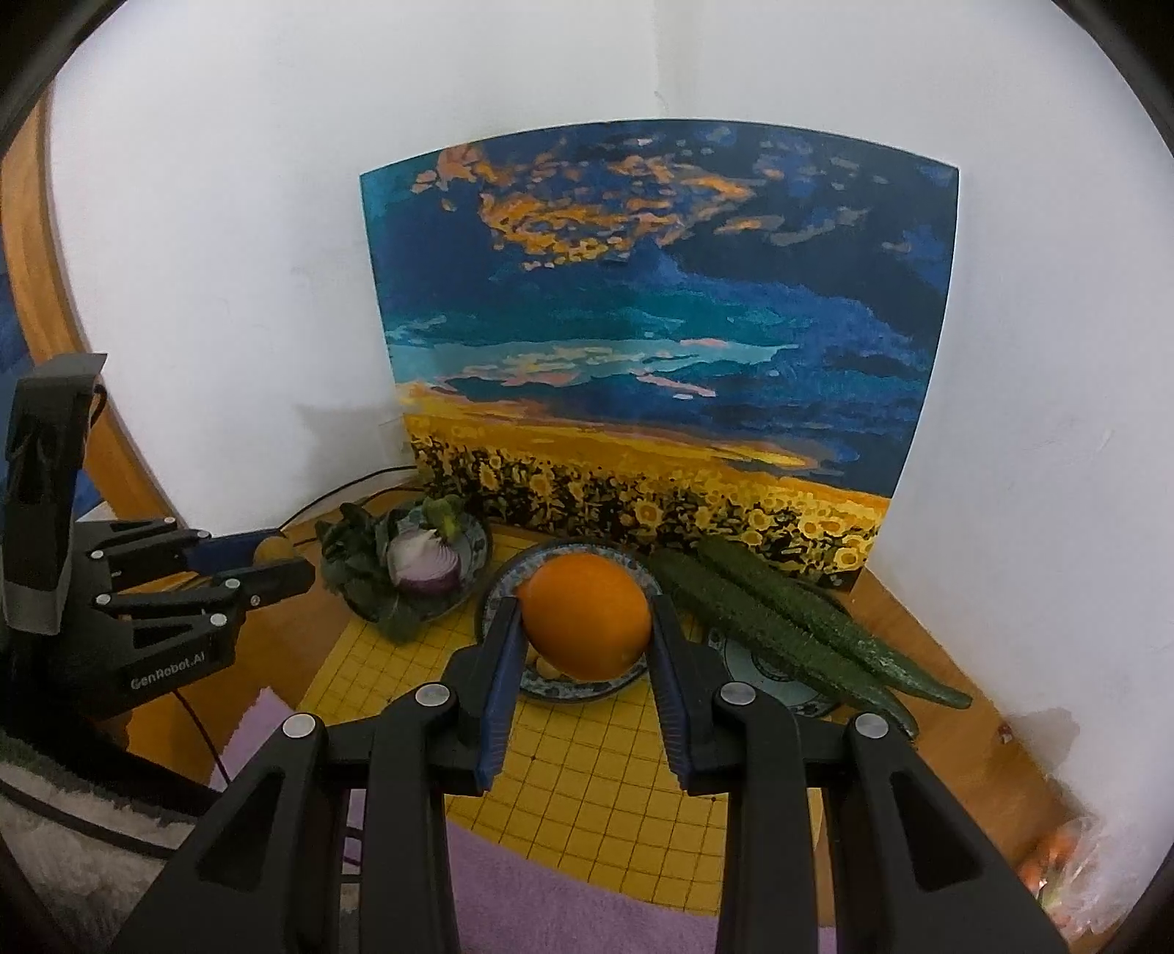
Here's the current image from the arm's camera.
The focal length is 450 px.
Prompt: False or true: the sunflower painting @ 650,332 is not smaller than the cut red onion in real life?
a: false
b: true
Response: b

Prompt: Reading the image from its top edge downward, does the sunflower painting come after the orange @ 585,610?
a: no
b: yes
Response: a

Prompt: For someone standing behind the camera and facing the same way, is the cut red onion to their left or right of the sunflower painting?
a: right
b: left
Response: b

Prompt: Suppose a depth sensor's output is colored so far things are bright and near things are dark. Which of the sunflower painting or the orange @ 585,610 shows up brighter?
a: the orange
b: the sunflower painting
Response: b

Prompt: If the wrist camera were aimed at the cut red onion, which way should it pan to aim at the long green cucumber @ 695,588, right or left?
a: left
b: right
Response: b

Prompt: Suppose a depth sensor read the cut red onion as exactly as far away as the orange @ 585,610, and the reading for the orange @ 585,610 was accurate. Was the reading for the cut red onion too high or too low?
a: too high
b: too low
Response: b

